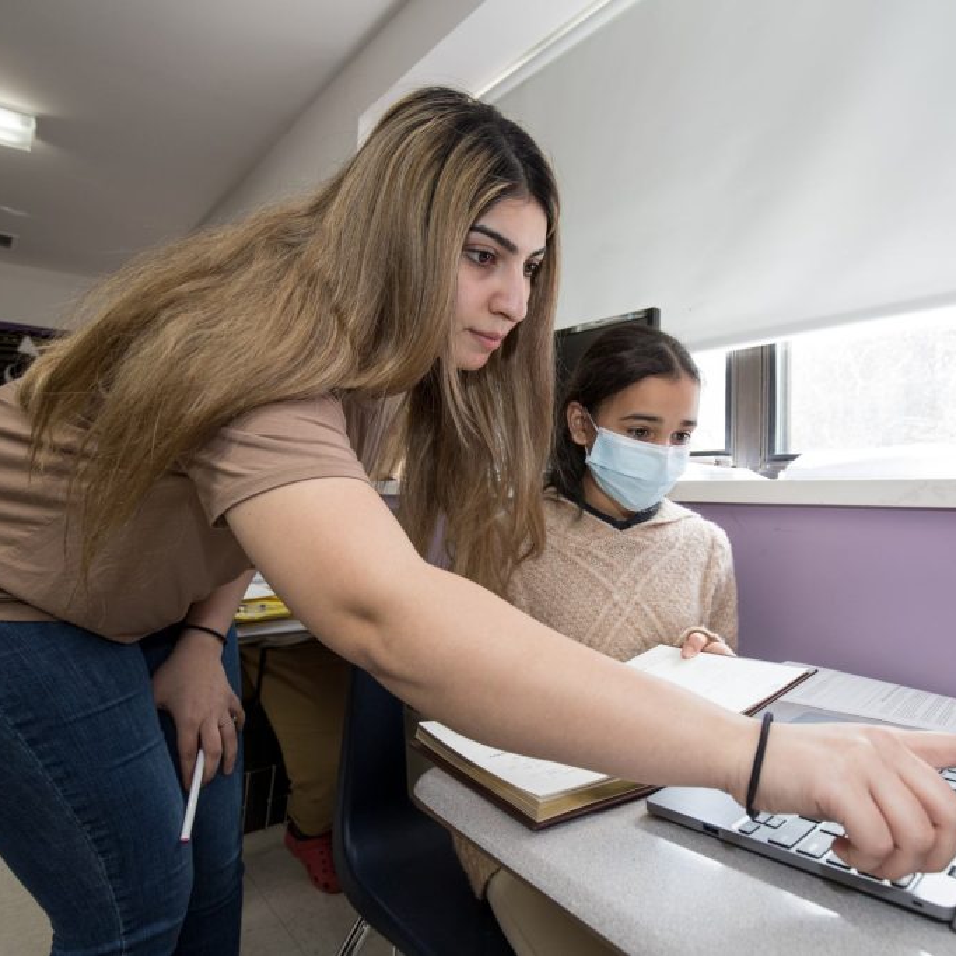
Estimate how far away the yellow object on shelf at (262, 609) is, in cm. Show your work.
Endpoints: (234, 618), (290, 612)
True size ≈ 12.0 cm
Size in pixels = √((290 - 234)² + (618 - 612)²) = 56 px
Focal length ≈ 690 px
Depth = focal length × true size / size in pixels = 690 × 12.0 / 56 = 147.9 cm
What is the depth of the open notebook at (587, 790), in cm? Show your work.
Endpoints: (463, 781), (815, 668)
True size ≈ 30.6 cm
Size in pixels = √((815 - 463)² + (781 - 668)²) = 370 px
Depth = focal length × true size / size in pixels = 690 × 30.6 / 370 = 57.1 cm
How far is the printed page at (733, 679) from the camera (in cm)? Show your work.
Endpoints: (629, 660), (800, 684)
True size ≈ 19.6 cm
Size in pixels = √((800 - 629)² + (684 - 660)²) = 173 px
Depth = focal length × true size / size in pixels = 690 × 19.6 / 173 = 78.2 cm
